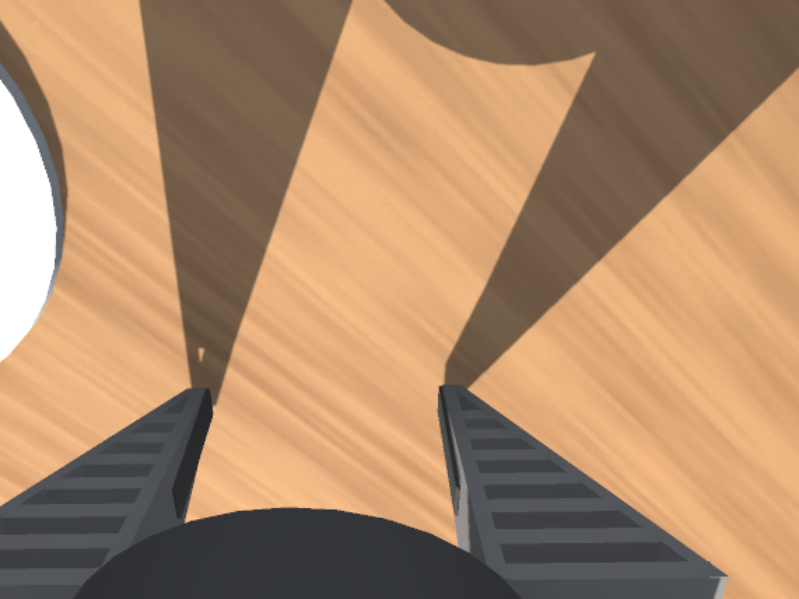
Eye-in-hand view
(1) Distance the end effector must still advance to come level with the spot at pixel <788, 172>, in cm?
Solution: 0.6
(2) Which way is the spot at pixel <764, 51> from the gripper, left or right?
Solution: right
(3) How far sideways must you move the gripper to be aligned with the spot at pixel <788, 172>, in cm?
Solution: right 9.8
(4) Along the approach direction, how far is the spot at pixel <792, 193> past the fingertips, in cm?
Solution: 0.5
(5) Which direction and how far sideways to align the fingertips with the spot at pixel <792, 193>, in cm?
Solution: right 10.1
